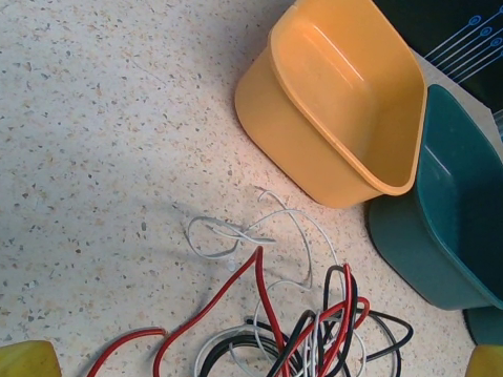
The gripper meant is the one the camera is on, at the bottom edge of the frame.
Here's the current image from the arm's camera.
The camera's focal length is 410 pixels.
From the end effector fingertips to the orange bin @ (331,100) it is 375 mm.
